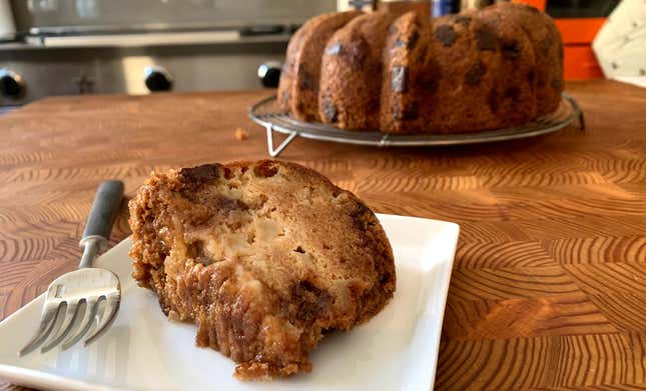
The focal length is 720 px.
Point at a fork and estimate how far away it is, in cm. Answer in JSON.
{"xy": [82, 284], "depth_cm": 31.1}
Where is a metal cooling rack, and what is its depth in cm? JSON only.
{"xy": [394, 140], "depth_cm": 52.8}
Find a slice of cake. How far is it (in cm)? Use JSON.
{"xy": [260, 258], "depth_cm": 28.4}
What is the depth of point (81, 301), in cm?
30.1
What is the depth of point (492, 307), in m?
0.32
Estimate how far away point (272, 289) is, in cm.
27.2
